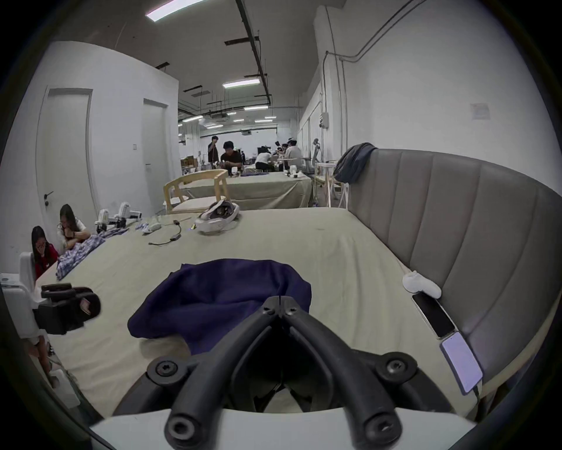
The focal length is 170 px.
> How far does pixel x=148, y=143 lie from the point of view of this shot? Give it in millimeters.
2257
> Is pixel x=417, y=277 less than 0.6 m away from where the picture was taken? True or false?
true
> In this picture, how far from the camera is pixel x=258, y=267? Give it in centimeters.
34.3
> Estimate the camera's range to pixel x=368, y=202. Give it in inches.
28.3
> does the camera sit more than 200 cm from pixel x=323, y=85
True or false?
true
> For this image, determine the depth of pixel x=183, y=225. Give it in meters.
0.865
